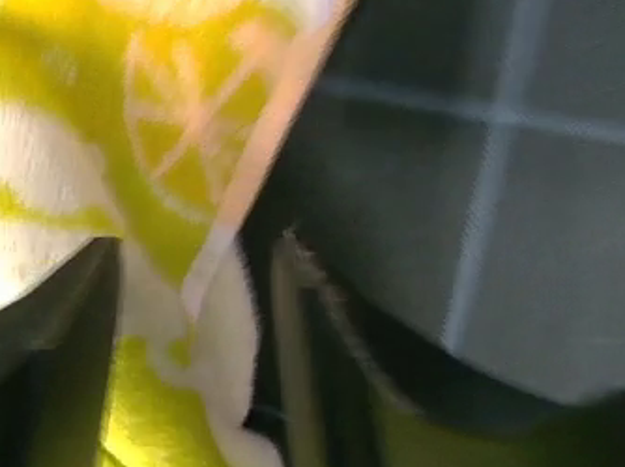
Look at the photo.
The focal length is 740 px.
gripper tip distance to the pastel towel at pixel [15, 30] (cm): 7.3
